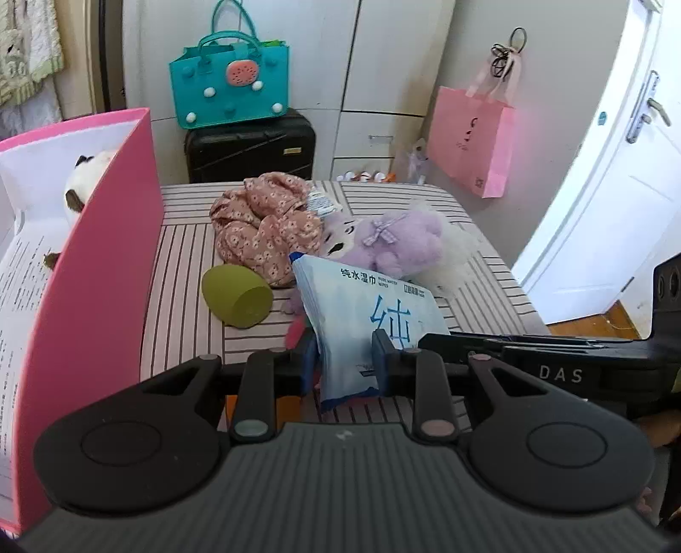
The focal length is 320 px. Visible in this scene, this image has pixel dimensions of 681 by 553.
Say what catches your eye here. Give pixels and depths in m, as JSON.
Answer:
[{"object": "teal tote", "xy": [232, 85], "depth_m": 0.654}]

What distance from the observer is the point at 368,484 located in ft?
0.142

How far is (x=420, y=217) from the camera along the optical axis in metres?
0.229

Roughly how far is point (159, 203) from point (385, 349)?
9.73 inches

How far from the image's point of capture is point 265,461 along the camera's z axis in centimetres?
4.7

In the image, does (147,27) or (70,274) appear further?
(147,27)

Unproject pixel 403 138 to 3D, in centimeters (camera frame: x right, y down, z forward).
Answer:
(23.3, -47.6, 114.4)

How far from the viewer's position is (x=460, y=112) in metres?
0.810

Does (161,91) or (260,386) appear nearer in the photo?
(260,386)

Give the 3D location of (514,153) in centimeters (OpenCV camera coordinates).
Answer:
(45.4, -28.8, 71.8)

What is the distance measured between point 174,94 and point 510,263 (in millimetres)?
975

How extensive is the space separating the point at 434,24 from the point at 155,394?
1187 millimetres

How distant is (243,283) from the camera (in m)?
0.195

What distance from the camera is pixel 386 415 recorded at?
18.2 centimetres

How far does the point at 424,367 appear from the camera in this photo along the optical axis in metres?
0.095

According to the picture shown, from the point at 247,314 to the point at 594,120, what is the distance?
29.35 inches

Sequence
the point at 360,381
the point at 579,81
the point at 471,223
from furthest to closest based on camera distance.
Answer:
the point at 579,81
the point at 471,223
the point at 360,381

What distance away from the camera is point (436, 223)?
0.231m
